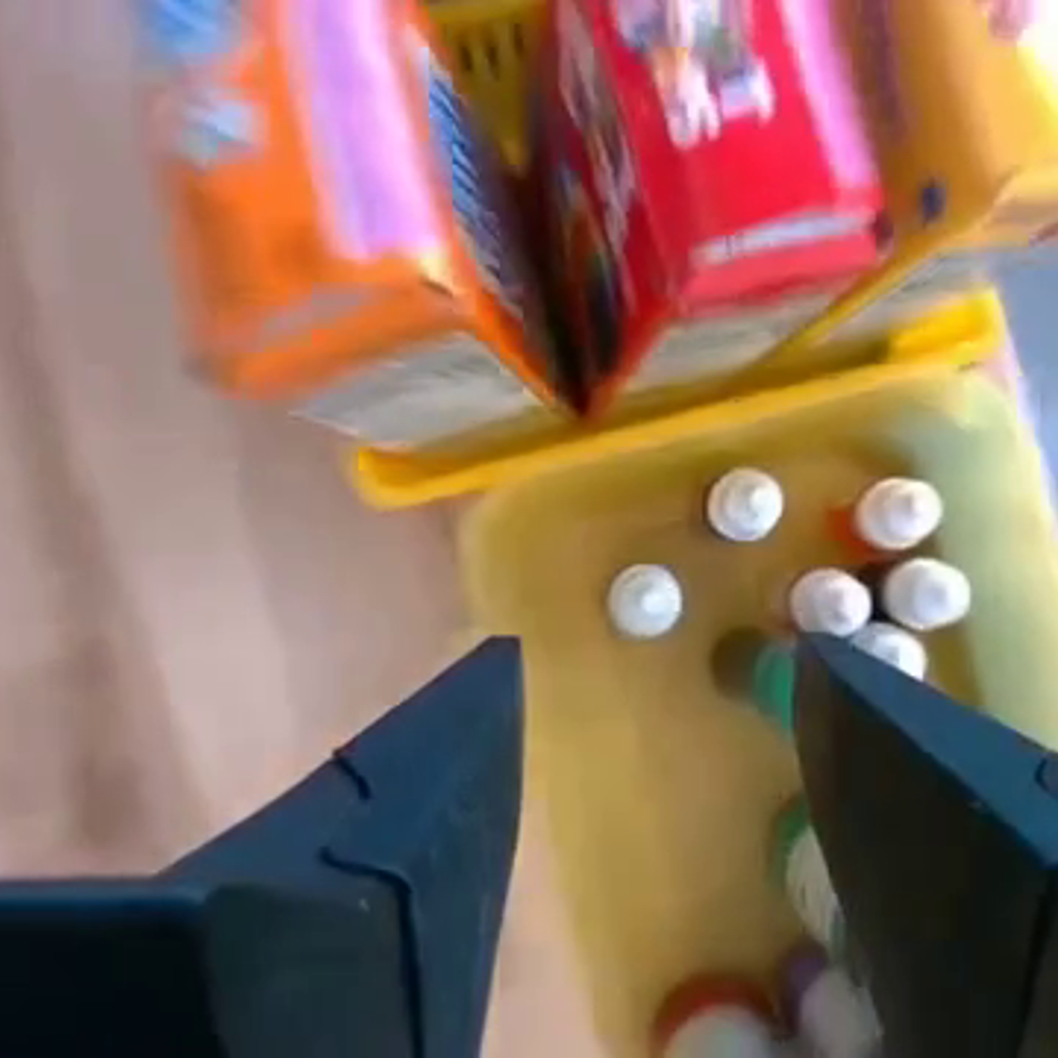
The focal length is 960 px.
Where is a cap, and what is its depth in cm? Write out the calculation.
Location: (642, 598)
Edges: (606, 601), (680, 601)
Apparent size = 680 − 606 = 74 px
Physical size ≈ 1.9 cm
Distance from the camera = focal length × physical size ÷ apparent size = 960 × 1.9 ÷ 74 = 24.6 cm
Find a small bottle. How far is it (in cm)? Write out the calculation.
Location: (747, 495)
Edges: (717, 532), (771, 478)
Apparent size = √((771 − 717)² + (532 − 478)²) = 76 px
Physical size ≈ 1.9 cm
Distance from the camera = focal length × physical size ÷ apparent size = 960 × 1.9 ÷ 76 = 24.0 cm
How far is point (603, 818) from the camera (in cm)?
26.6
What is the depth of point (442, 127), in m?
0.153
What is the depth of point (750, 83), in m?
0.147
